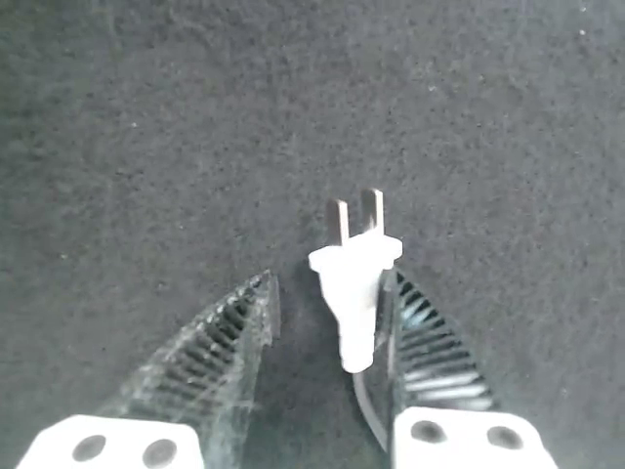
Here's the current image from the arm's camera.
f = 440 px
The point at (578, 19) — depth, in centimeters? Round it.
about 13 cm
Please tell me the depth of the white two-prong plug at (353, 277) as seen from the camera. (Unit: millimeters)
about 116 mm
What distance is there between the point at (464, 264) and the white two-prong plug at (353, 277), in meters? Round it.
about 0.04 m
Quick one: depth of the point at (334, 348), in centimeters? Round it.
about 13 cm
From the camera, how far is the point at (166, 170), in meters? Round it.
about 0.11 m
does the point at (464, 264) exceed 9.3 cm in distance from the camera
yes
